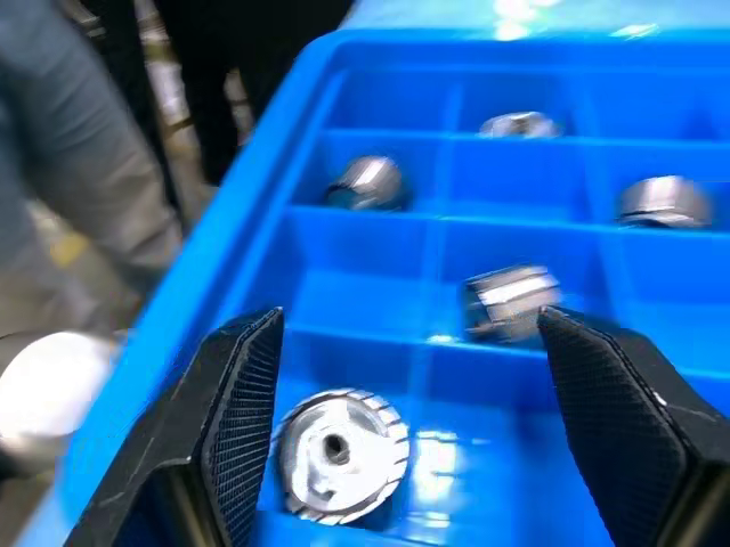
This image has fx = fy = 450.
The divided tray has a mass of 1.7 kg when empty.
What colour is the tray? Bright blue.
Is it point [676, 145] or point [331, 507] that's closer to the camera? Point [331, 507].
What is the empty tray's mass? 1.7 kg.
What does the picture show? A gripper's two dark, ridged fingers reach over a divided plastic tray holding several round metal parts, with a person's legs blurred in the background.
